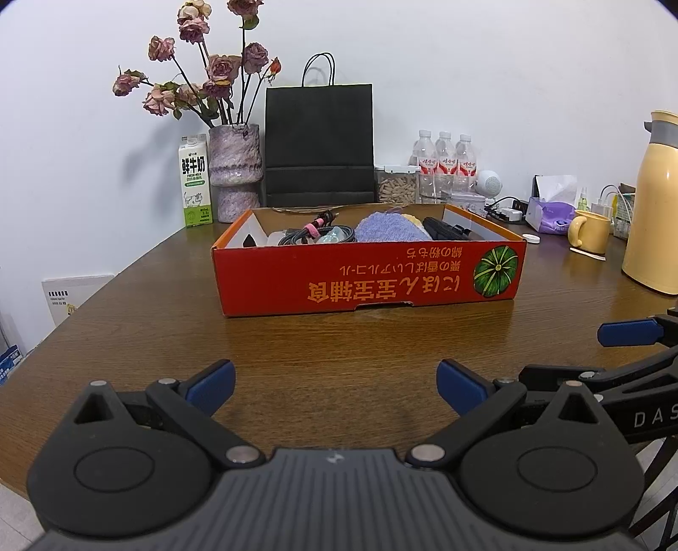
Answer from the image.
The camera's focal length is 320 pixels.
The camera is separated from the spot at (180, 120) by 72 cm.
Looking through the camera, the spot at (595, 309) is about 30 cm away.
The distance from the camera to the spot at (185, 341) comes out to 27 cm.
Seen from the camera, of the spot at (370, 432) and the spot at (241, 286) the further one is the spot at (241, 286).
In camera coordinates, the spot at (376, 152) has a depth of 81 cm.
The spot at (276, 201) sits 73 cm from the camera.
